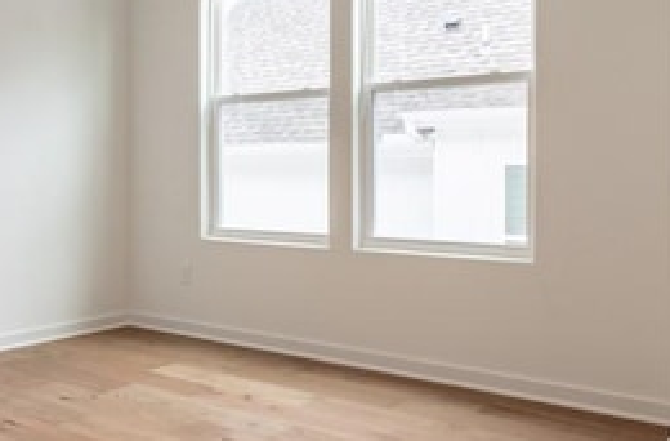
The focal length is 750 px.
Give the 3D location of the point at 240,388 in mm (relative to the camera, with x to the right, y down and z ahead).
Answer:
(-438, 744, 3355)

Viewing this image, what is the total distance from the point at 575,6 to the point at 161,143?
2.46m

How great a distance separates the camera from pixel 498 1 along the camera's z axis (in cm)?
342

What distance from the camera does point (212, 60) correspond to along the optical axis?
14.2 ft

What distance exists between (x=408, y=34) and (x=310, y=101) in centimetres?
66

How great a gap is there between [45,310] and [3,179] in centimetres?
80

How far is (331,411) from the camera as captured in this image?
3086mm

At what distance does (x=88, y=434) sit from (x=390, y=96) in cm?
209

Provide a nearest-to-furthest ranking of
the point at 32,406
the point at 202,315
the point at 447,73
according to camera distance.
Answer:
the point at 32,406 < the point at 447,73 < the point at 202,315

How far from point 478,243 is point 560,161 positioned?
52 centimetres

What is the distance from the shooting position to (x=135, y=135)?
4611mm

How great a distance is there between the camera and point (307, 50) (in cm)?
402

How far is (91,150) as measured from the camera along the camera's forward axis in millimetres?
4385

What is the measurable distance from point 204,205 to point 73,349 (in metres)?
1.10

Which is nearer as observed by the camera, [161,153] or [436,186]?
[436,186]

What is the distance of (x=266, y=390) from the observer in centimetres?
334

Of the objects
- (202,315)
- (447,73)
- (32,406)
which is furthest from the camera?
(202,315)

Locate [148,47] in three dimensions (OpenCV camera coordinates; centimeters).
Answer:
(-118, -108, 450)

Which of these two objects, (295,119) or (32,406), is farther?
(295,119)

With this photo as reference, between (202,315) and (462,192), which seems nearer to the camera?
(462,192)

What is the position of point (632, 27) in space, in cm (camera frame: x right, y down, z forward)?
(114, -77, 310)

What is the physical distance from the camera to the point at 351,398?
3.27m

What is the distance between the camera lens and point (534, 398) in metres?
3.36
